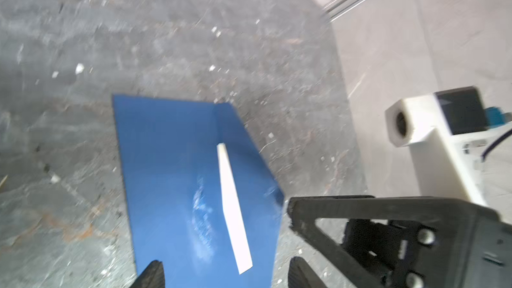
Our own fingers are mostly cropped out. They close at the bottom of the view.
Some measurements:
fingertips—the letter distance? 14 cm
